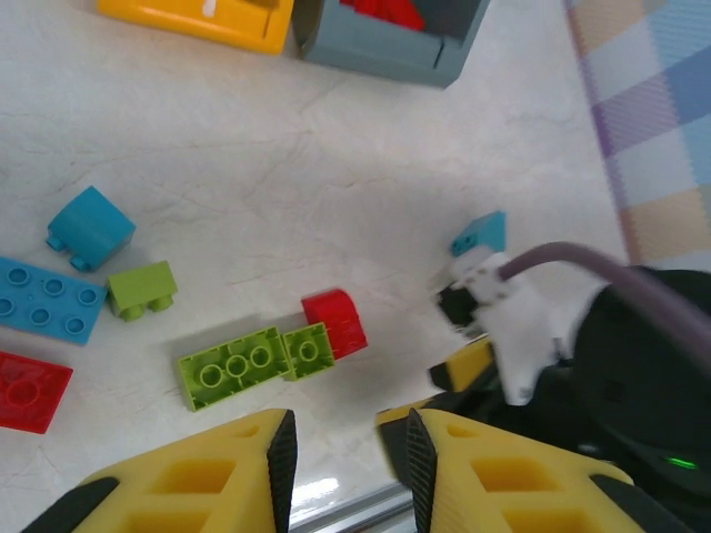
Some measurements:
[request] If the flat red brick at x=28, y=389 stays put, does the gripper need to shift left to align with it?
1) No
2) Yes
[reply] 2
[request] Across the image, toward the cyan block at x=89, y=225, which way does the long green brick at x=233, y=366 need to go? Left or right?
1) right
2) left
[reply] 2
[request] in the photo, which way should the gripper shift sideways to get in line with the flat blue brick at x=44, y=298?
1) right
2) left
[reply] 2
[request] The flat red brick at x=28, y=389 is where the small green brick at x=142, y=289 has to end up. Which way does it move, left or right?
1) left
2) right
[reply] 1
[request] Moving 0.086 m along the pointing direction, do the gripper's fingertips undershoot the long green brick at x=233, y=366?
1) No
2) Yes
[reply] 2
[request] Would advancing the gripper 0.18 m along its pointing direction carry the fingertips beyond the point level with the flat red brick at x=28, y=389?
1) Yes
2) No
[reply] 1
